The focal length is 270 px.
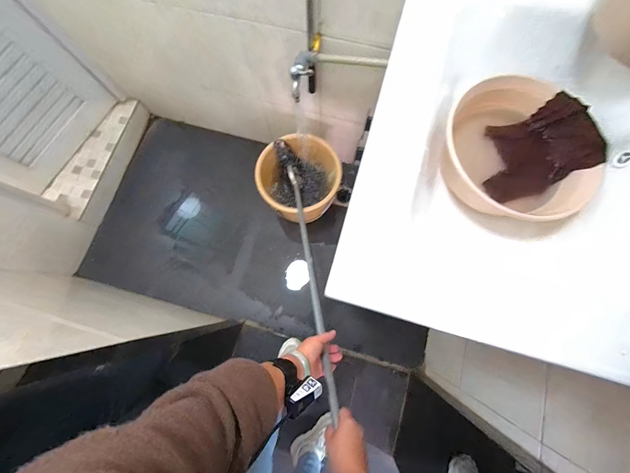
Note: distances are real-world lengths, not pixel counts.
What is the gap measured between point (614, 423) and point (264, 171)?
3.700ft

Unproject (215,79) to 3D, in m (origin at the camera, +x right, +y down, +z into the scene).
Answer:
(-0.443, -0.699, 1.214)

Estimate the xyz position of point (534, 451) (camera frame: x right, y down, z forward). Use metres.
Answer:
(0.439, 0.429, 0.546)

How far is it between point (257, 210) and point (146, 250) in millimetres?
709

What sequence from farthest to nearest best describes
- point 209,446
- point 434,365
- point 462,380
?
point 434,365 → point 462,380 → point 209,446

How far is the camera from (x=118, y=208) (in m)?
1.415

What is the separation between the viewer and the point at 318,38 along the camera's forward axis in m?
0.760

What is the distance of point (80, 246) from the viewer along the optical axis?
1289 millimetres

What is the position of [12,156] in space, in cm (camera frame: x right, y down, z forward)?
(-130.3, -34.4, 117.7)

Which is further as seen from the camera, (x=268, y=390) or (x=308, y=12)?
(x=308, y=12)

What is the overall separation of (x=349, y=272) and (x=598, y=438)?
1.608ft

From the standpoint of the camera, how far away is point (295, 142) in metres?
1.078

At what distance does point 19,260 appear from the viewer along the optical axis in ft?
3.559

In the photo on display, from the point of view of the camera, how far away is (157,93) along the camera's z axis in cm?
157.8

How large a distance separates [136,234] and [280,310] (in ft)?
2.734

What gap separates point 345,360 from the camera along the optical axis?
1.168 metres

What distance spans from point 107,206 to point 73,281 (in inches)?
15.87

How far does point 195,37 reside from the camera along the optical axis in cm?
102.0

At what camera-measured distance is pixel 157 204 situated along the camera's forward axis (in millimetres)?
1442

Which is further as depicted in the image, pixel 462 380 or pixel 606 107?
pixel 462 380

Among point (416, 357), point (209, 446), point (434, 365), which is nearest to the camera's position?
point (209, 446)

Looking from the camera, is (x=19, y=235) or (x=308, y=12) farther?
(x=19, y=235)

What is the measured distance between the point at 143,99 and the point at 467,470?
2317 mm
